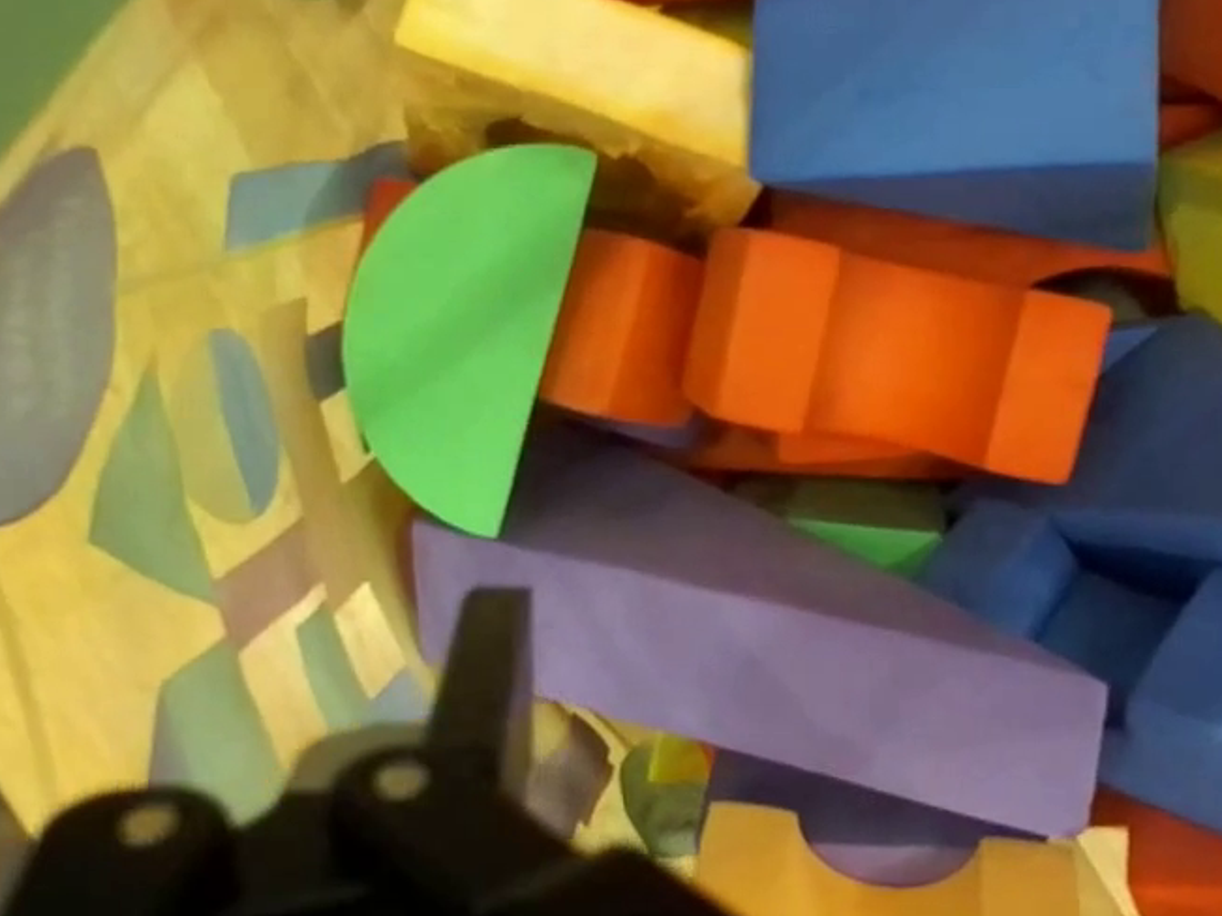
Operator: Work out how far the blue triangular block at (1204, 464) is from the camera's viewpoint. Measure in mm. Digits only.
Robot: 271
Operator: What is the maximum extent of the green half-round at (462, 335) in mm? Digits only.
Robot: 70
Operator: How far away does the tan notched block at (885, 907) sit from the point where this was shot in mm? Digits only.
Robot: 300
Operator: would the green half-round at (462, 335) be more than 20 mm across
Robot: yes
Operator: Give the depth of the notched blue block at (1213, 689) relative to the camera. Measure in mm. Digits only.
Robot: 256
